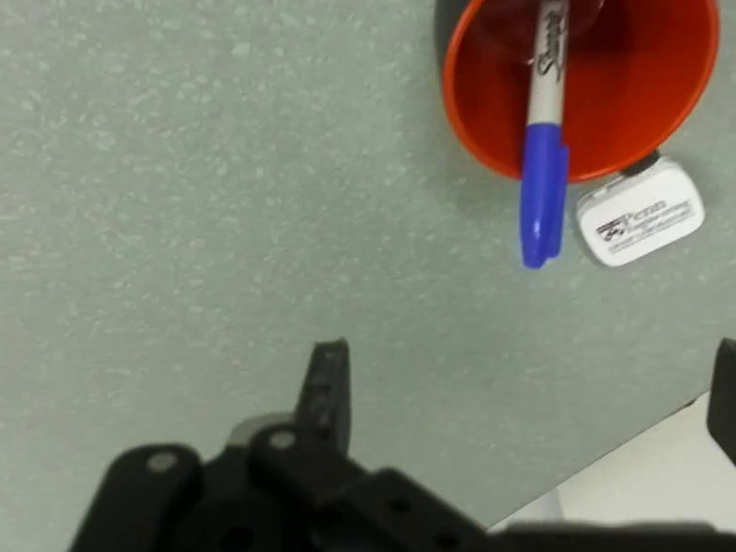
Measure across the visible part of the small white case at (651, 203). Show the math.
Real span ≈ 6.1 cm
Edges: (584, 242), (693, 180)
Span in the image = √((693 − 584)² + (242 − 180)²) = 125 px
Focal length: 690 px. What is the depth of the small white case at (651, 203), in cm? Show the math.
Distance = focal length × real span ÷ span in the image = 690 × 6.1 ÷ 125 = 33.7 cm
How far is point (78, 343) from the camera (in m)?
0.420
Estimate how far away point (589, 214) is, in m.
0.357
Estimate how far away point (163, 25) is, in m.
0.291
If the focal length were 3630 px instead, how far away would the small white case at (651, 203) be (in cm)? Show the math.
Distance = focal length × real span ÷ span in the image = 3630 × 6.1 ÷ 125 = 177.1 cm
